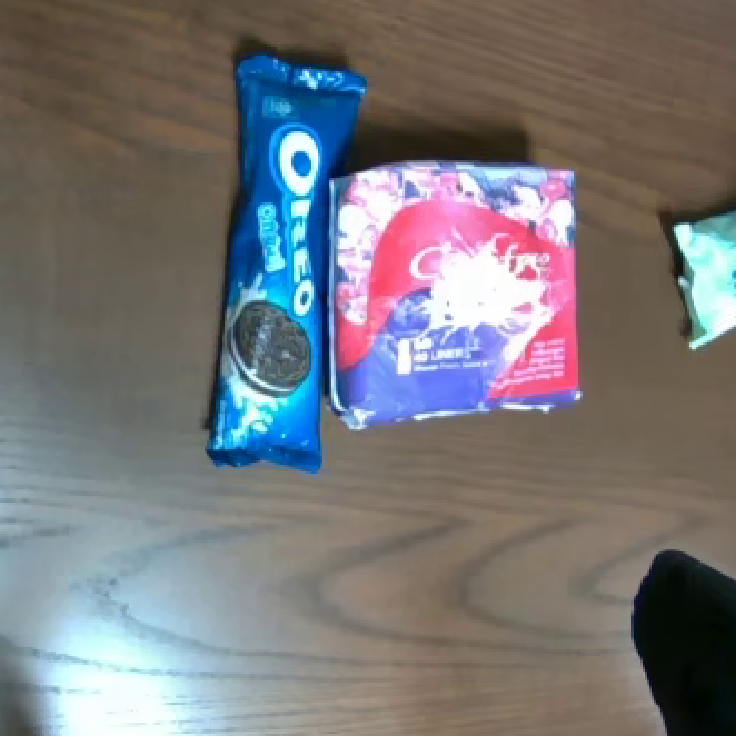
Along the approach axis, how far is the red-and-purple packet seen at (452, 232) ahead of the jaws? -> 25.4 cm
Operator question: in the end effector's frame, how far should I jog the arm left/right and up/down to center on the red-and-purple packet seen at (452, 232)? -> 7.7 cm right / 3.2 cm down
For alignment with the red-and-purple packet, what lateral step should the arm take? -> 7.7 cm right
